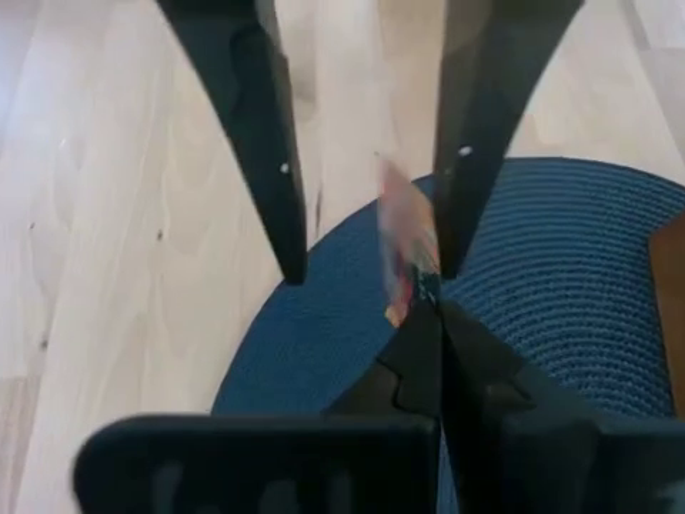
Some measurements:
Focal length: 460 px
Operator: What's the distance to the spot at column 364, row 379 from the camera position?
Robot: 7.0 cm
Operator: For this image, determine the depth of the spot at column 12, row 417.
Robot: 22.9 cm
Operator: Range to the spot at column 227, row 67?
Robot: 8.7 cm
